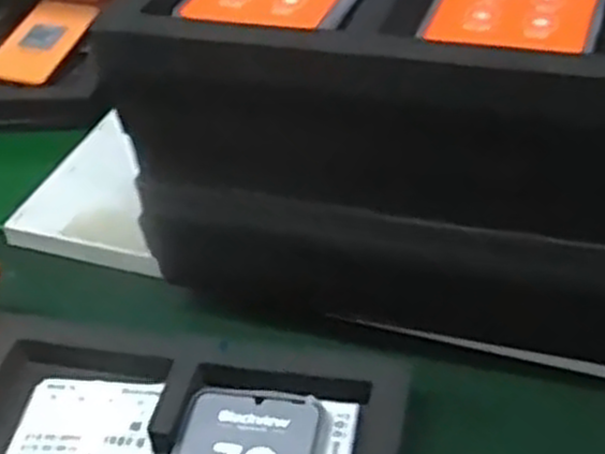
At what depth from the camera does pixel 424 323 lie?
49.1cm

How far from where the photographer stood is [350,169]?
0.431 metres

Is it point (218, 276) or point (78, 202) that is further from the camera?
point (78, 202)

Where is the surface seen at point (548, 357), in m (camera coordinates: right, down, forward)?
(0.139, 0.074, 0.475)

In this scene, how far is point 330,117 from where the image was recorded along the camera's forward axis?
41.0cm

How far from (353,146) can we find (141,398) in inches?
7.75

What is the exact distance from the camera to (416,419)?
478 mm

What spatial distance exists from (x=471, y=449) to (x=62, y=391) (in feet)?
0.788

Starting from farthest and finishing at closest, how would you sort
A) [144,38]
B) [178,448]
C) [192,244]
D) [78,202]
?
[78,202] → [192,244] → [178,448] → [144,38]

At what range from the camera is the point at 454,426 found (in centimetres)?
47.3

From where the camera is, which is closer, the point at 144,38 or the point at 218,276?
the point at 144,38

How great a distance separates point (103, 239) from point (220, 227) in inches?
5.20

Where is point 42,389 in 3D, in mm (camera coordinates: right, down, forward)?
(-154, 97, 502)

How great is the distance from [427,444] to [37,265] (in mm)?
306

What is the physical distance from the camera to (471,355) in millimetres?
497

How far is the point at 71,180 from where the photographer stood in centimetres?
64.1

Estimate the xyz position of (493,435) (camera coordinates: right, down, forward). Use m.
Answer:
(0.107, 0.117, 0.468)

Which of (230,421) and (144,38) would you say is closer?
(144,38)

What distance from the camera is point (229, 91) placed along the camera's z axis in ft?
1.335

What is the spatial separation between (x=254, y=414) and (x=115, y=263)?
0.177 m

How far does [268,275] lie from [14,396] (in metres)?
0.166

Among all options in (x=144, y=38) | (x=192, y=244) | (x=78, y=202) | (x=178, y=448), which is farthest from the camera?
(x=78, y=202)

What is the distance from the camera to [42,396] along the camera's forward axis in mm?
498
